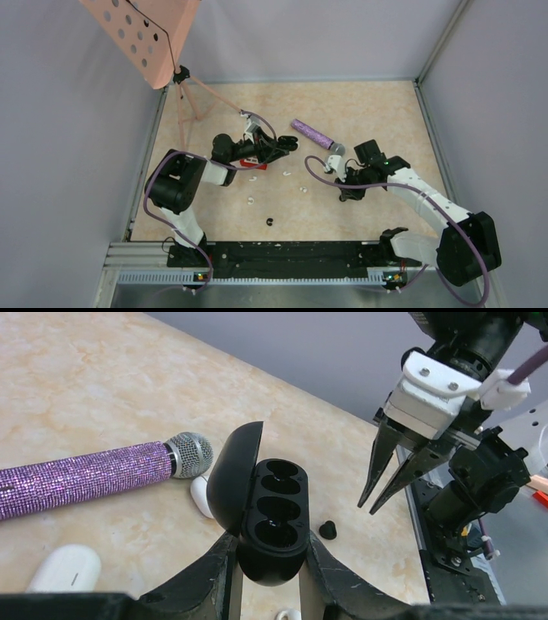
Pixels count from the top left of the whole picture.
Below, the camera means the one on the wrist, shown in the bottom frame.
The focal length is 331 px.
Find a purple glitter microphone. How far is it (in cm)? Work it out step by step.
Location: (56, 483)
Edge pixels: (70, 457), (78, 501)
Apparent size = √((78 − 70)² + (501 − 457)²) = 45 px
Actual size ≈ 3.8 cm
Depth = focal length × actual size / apparent size = 331 × 3.8 / 45 = 28.0 cm
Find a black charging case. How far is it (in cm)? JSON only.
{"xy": [278, 503], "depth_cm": 12.6}
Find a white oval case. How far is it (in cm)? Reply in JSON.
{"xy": [67, 570], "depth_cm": 23.3}
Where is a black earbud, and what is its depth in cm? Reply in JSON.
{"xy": [327, 529], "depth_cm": 39.9}
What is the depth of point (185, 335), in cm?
63.2
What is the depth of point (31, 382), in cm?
38.2
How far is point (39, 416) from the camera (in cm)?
35.1
